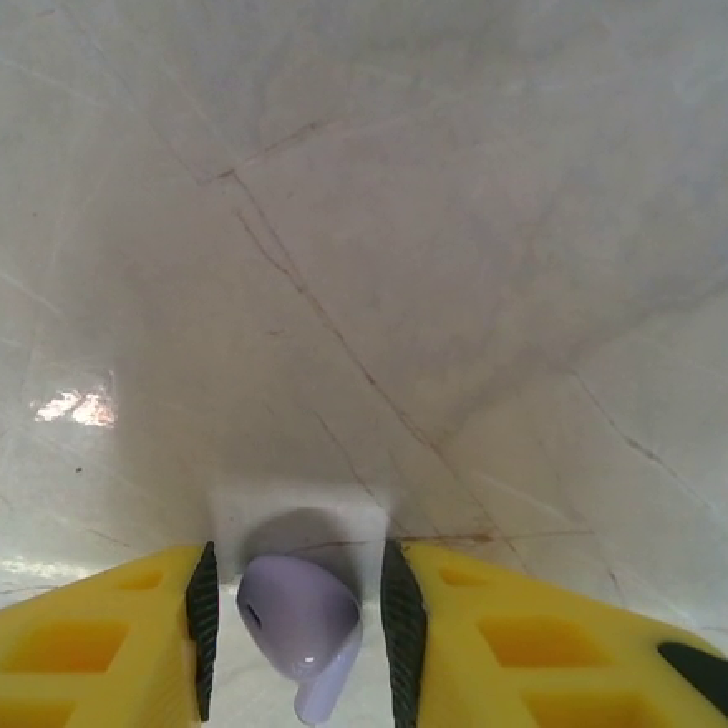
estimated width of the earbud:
1.5 cm
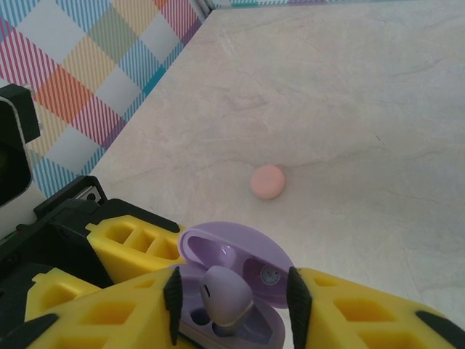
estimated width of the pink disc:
4.7 cm
